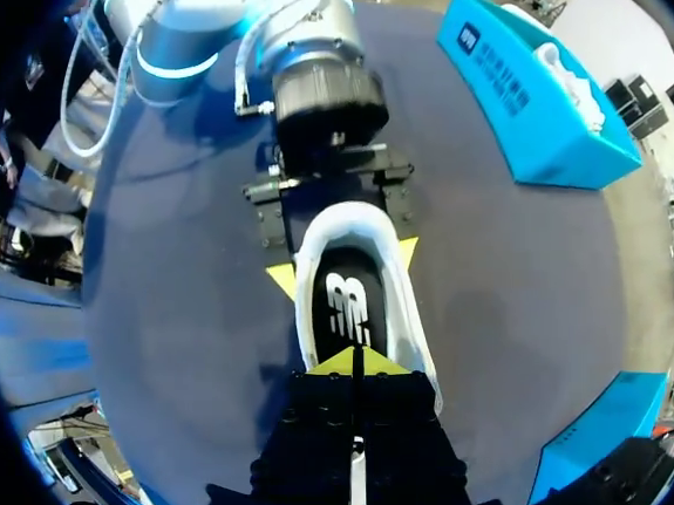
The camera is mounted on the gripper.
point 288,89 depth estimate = 0.115m
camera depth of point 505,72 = 0.208m
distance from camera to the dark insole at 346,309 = 0.187m
